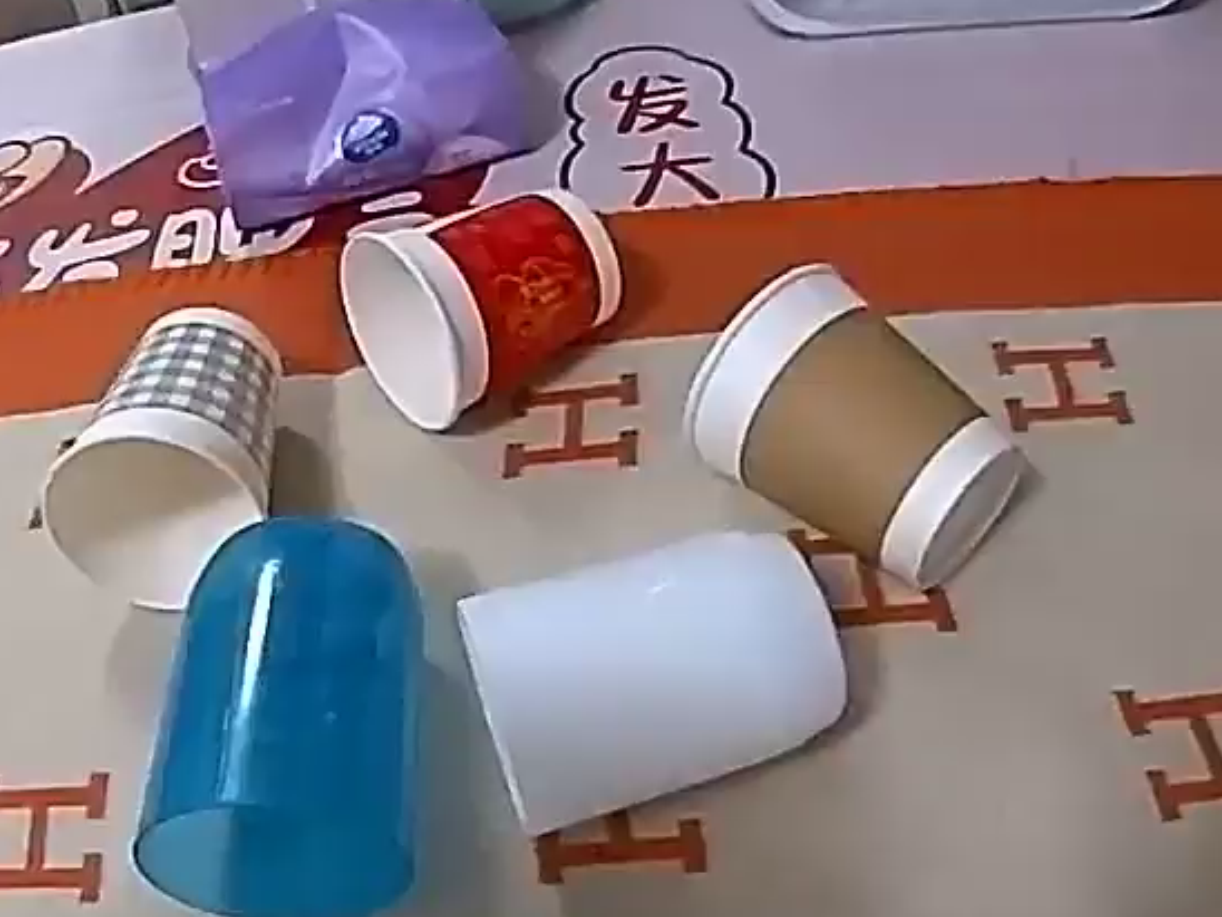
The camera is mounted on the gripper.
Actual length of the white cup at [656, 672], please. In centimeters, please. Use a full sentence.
Tip to tip, the white cup at [656, 672] measures about 9.3 centimetres.
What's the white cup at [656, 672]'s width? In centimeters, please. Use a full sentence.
In reality, the white cup at [656, 672] is 6.1 centimetres wide.
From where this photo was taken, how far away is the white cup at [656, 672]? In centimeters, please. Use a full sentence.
From the look of it, the white cup at [656, 672] is 34.0 centimetres from the camera.
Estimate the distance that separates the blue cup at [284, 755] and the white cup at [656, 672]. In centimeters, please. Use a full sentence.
As the crow flies, the blue cup at [284, 755] to the white cup at [656, 672] is 9.6 centimetres.
